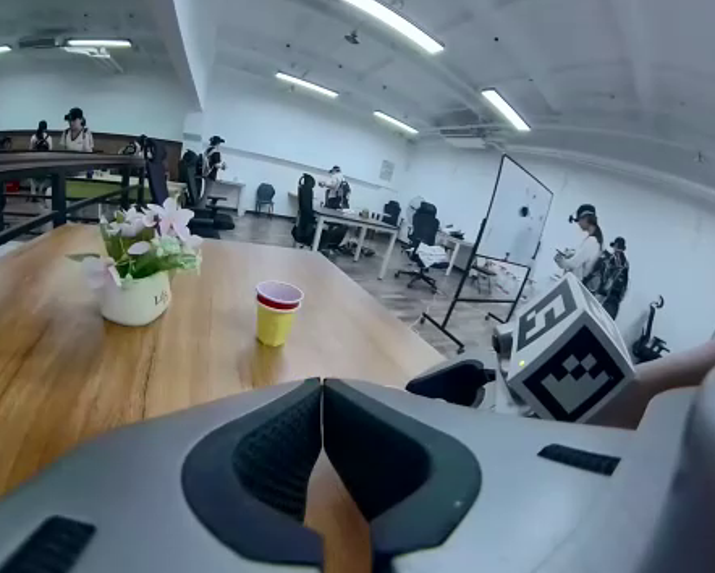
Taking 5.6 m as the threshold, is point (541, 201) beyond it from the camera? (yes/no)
no

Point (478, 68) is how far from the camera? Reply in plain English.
Roughly 2.91 m.

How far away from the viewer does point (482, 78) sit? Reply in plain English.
Around 3.13 m.

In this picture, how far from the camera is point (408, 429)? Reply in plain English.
Its depth is about 0.07 m.

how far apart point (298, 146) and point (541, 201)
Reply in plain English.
Roughly 4.86 m.

